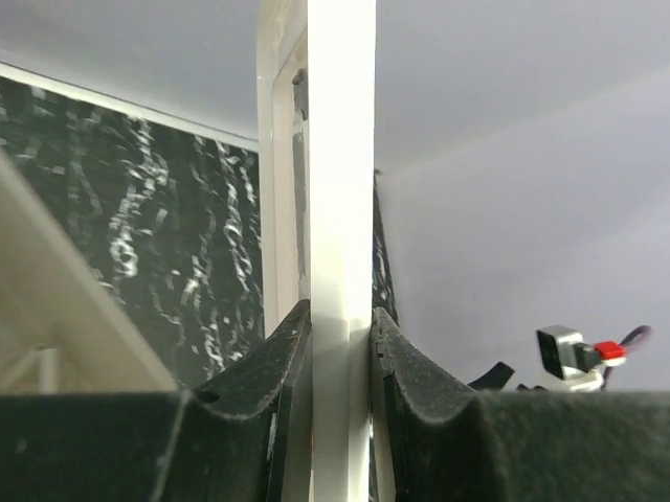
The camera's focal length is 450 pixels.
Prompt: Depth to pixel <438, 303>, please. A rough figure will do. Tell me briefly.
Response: I'd say 881 millimeters.

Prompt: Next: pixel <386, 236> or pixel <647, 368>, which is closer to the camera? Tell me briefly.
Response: It looks like pixel <647, 368> is nearer.

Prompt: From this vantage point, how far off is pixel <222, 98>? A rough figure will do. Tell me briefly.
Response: It's roughly 602 millimeters from the lens.

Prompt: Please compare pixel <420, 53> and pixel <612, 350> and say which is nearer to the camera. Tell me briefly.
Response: Pixel <612, 350> is closer to the camera.

